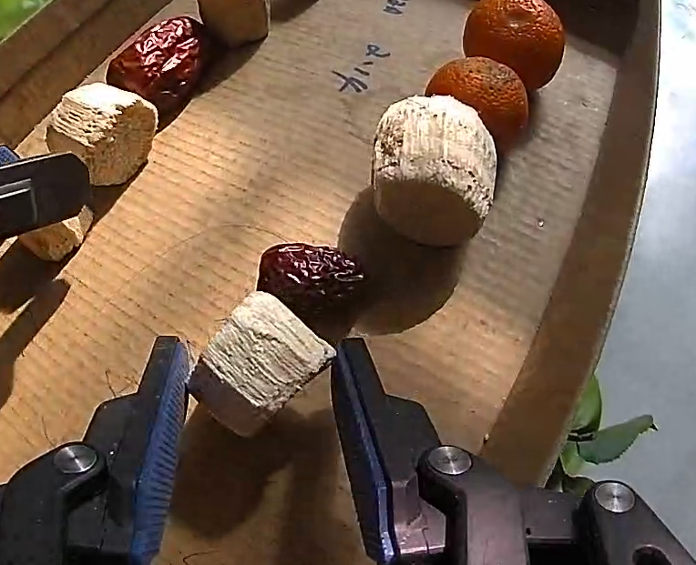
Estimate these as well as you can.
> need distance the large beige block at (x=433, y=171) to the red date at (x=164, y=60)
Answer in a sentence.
Measured point to point, the large beige block at (x=433, y=171) and the red date at (x=164, y=60) are 10.1 cm apart.
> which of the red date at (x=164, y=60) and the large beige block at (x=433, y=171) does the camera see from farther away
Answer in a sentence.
Between the red date at (x=164, y=60) and the large beige block at (x=433, y=171), the object deeper in the scene is the red date.
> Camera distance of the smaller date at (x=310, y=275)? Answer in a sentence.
The smaller date at (x=310, y=275) lies at roughly 13.4 cm from the camera.
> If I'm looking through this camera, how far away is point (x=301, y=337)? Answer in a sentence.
From the lens, point (x=301, y=337) is about 11.7 cm away.
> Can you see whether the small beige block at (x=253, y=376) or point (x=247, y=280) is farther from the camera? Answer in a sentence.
Between the small beige block at (x=253, y=376) and point (x=247, y=280), the greater distance from the camera belongs to point (x=247, y=280).
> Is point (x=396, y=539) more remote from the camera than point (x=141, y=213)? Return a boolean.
false
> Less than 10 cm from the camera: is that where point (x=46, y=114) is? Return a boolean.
false
